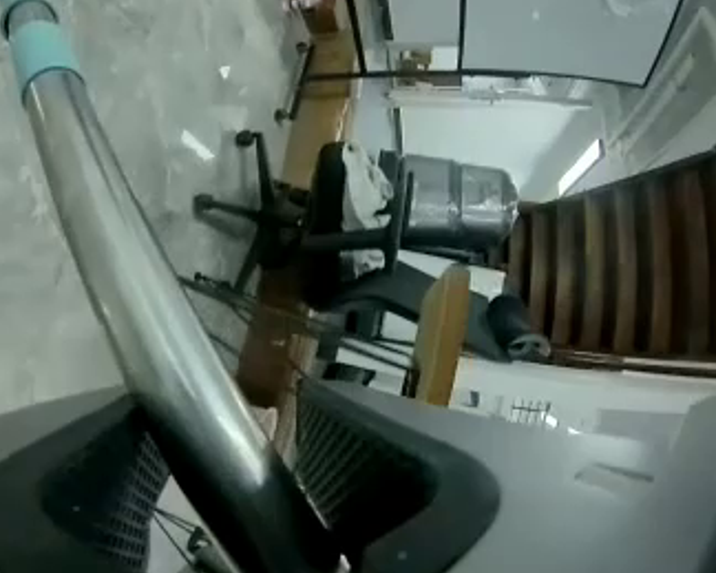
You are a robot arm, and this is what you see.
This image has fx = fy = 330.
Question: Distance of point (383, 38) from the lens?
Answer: around 108.2 inches

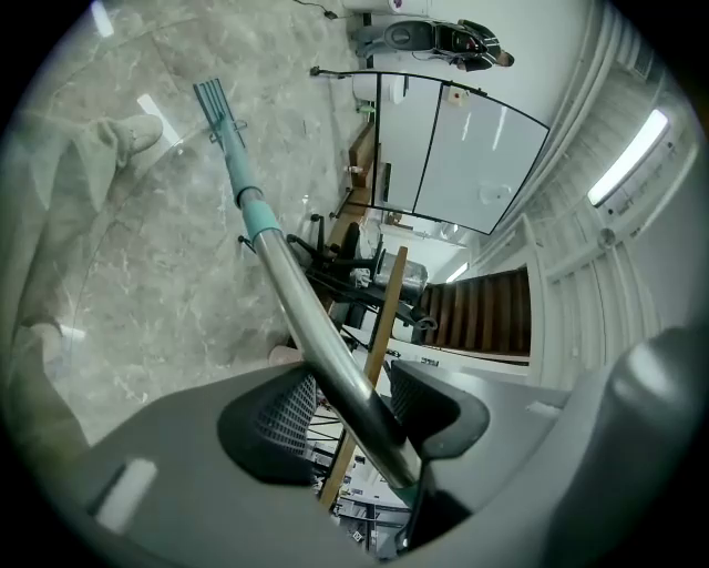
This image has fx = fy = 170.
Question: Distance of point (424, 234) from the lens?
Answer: around 139.6 inches

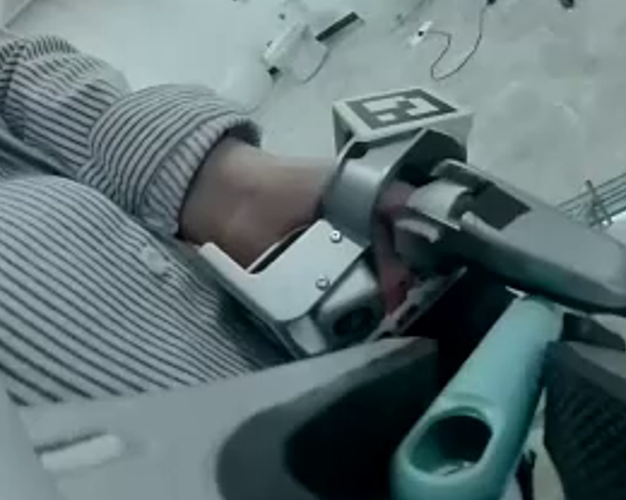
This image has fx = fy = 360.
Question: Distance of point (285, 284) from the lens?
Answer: around 6.2 inches

